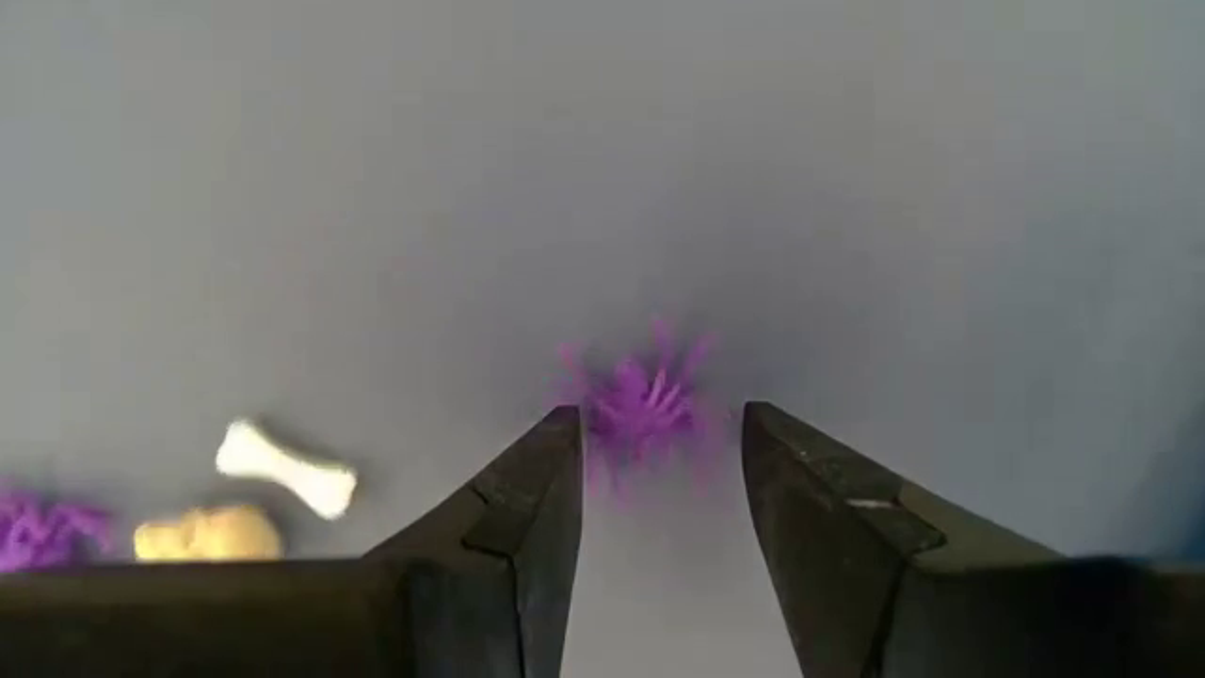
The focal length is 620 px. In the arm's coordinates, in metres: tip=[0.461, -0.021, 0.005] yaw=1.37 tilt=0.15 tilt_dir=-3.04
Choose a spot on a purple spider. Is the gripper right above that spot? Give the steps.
Purple spider: pixel (642, 407)
Spot straight below the gripper: (663, 432)
Offset right in the picture ≈ -0.003 m
Offset up in the picture ≈ 0.005 m
Picture right, in the arm's axes = (cos(yaw), sin(yaw)) = (cos(1.37), sin(1.37)) = (0.199, 0.980)
Picture up, in the arm's axes = (-sin(yaw), cos(yaw)) = (-0.980, 0.199)
Move = offset right * picture right + offset up * picture up = -0.003 * (0.199, 0.980) + 0.005 * (-0.980, 0.199) = (-0.005, -0.002) m
New position = tip + move = (0.461, -0.021) + (-0.005, -0.002) = (0.456, -0.023) m
Length of the move = sqrt((-0.005)^2 + (-0.002)^2) = 0.005 m
Lined up (within 0.02 m)? 0.005 < 0.02, so yes
